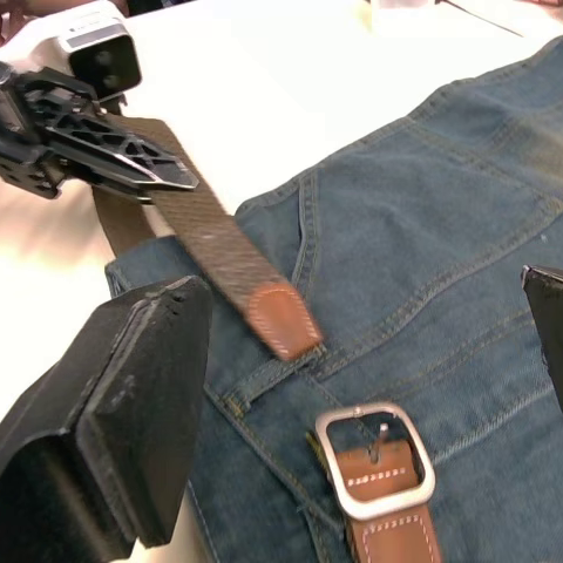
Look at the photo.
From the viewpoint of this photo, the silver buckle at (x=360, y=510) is 0.156 m away.
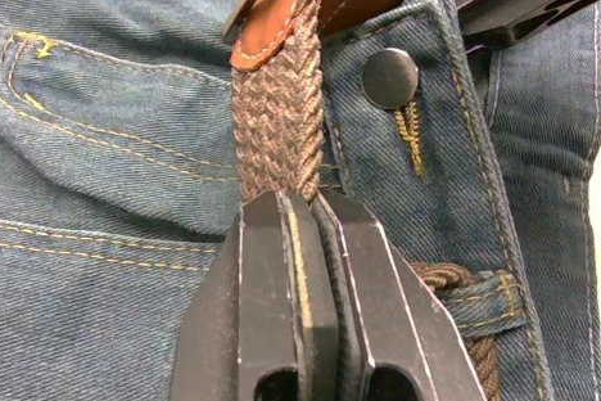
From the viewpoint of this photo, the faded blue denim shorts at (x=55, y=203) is 0.159 m away.
